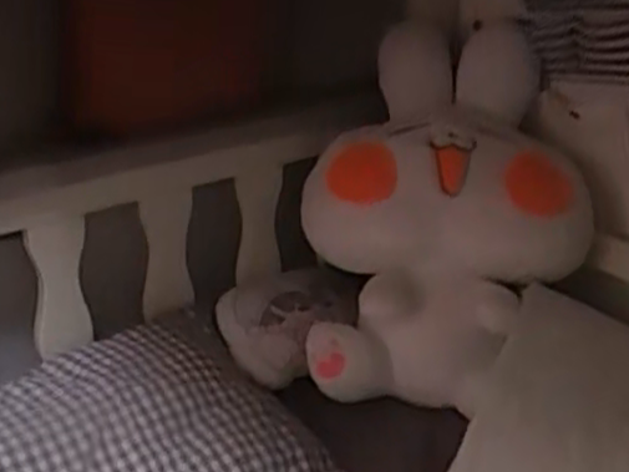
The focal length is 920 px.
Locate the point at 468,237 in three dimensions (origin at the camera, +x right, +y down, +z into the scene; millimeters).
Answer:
(245, 2, 1461)

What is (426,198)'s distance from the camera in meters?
1.446

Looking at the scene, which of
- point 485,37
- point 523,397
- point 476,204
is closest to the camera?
point 523,397

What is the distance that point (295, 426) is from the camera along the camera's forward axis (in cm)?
139.5

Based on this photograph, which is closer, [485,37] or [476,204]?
[476,204]

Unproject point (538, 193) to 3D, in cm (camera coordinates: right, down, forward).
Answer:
(34.4, -6.5, 141.3)

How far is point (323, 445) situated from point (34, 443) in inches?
16.61

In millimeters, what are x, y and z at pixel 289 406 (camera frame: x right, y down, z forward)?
(-40, 276, 1491)

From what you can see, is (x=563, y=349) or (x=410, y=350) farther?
(x=410, y=350)

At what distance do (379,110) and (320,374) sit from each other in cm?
48.8

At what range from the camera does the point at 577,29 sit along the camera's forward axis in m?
1.465

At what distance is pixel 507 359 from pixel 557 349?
73mm

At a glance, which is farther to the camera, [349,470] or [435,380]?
[435,380]

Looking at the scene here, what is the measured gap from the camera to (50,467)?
3.894 ft

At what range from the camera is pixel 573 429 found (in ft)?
4.210

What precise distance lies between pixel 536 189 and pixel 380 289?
0.313m

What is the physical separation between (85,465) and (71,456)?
0.070 feet

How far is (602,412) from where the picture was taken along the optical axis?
4.207 ft

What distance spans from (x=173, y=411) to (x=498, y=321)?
0.529 meters

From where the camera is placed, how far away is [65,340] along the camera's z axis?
60.89 inches

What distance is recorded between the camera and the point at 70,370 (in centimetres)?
136.8

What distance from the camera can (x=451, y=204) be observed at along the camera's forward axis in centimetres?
144.8

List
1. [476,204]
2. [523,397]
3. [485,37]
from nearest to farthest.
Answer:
[523,397], [476,204], [485,37]
